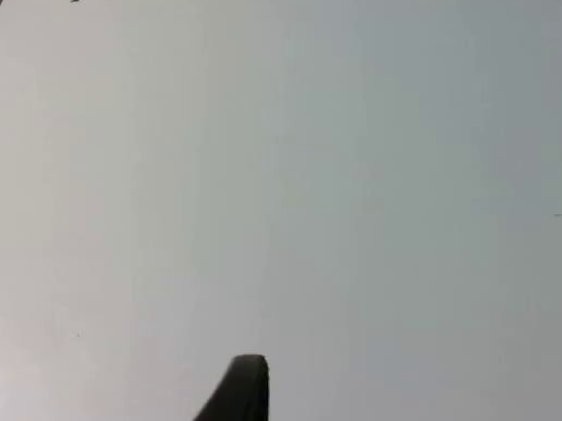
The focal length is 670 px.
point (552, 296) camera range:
468 mm
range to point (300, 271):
493 mm
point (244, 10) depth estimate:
726 mm
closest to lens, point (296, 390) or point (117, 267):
point (296, 390)
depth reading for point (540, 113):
594 mm
